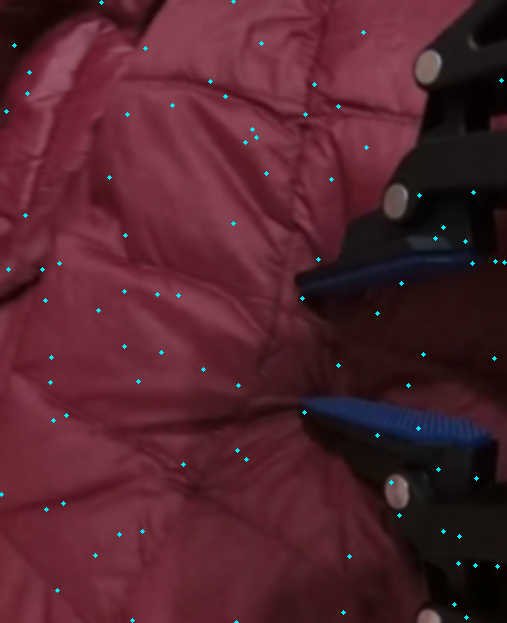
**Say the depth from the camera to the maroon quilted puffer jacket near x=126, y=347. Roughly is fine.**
about 14 centimeters

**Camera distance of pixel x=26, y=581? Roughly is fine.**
about 13 centimeters

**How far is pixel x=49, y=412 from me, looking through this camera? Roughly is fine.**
about 14 centimeters

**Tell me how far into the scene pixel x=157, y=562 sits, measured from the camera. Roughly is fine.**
about 12 centimeters

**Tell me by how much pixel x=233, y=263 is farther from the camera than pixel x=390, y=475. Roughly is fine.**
about 5 centimeters

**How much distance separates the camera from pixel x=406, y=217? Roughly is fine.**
about 8 centimeters

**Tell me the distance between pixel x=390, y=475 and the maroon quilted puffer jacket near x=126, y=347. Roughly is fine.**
about 9 centimeters

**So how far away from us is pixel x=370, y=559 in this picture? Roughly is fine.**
about 10 centimeters

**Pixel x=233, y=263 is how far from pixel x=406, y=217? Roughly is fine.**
about 6 centimeters

